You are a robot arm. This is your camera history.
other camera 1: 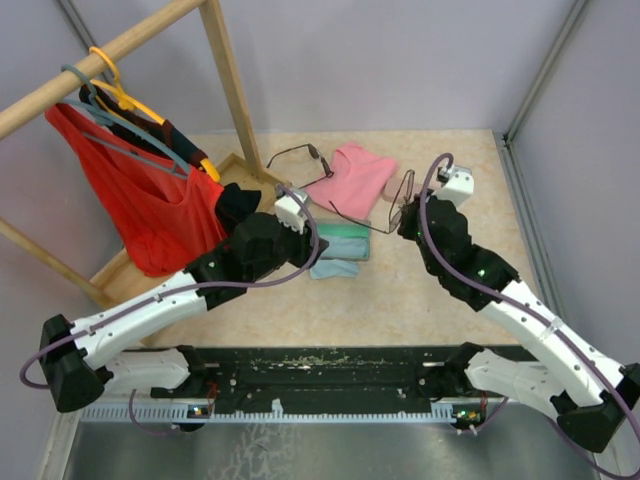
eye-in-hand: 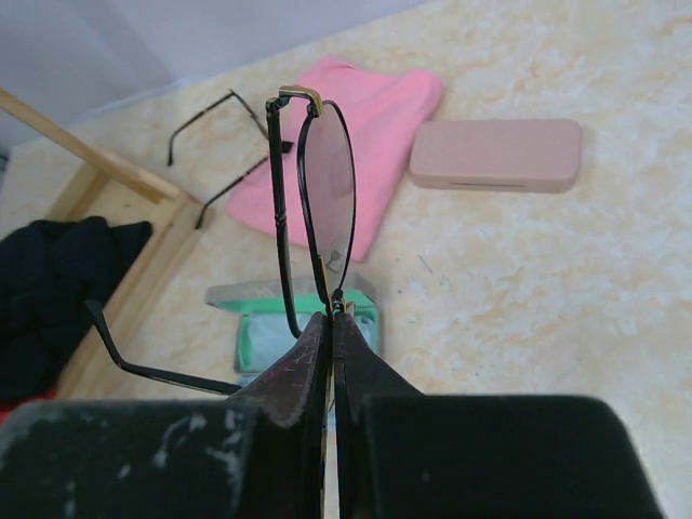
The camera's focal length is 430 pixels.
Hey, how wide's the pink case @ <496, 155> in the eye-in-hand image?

around 74 mm

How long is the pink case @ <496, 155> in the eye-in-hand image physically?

around 164 mm

